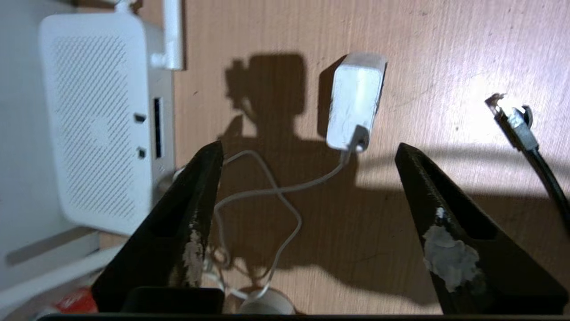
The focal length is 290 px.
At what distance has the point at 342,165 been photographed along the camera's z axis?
245 mm

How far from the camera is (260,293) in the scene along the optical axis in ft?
0.993

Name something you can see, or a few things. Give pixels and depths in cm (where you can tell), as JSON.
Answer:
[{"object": "adapter", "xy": [356, 102], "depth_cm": 17.4}, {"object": "router", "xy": [98, 121]}]

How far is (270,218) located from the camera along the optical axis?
28.2 cm

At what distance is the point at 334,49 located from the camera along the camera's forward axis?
0.227m

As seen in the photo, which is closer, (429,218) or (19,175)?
(429,218)

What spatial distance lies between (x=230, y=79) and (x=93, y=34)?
12.0 centimetres

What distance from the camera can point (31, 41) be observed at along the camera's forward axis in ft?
0.865

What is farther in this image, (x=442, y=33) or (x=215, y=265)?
(x=215, y=265)

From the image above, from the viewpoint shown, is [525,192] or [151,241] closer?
[151,241]

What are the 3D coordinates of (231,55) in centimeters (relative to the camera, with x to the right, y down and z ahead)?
(-4.9, -9.4, 25.4)

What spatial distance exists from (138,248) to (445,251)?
86 millimetres

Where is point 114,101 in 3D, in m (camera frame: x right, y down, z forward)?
(-0.152, -0.054, 0.254)

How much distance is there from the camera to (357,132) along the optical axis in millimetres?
183

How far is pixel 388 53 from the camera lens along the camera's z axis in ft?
0.712

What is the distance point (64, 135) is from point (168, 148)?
105 millimetres

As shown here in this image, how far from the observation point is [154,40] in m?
0.241

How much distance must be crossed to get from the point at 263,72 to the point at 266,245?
0.165 m
